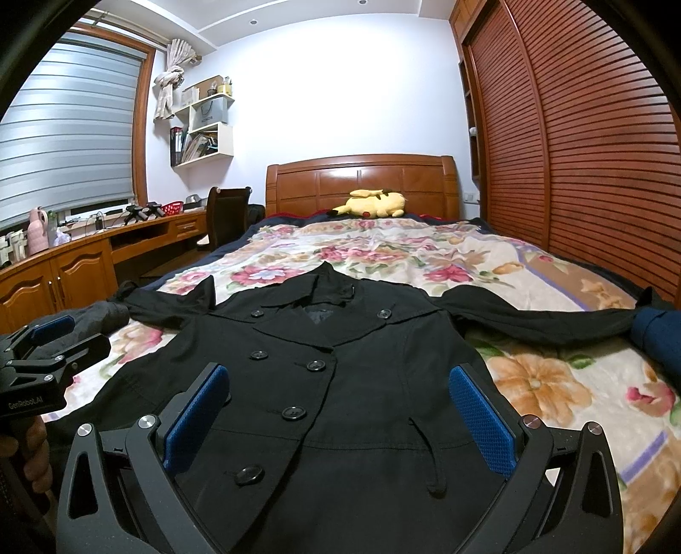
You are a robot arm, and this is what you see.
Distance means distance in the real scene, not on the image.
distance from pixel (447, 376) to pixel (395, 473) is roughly 0.15 meters
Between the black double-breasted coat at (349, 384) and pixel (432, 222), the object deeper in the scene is pixel (432, 222).
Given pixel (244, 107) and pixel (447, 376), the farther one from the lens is pixel (244, 107).
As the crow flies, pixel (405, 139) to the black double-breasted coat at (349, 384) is 1.97 meters.
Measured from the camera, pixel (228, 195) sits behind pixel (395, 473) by 1.21 meters.
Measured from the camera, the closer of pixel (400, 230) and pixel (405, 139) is pixel (400, 230).
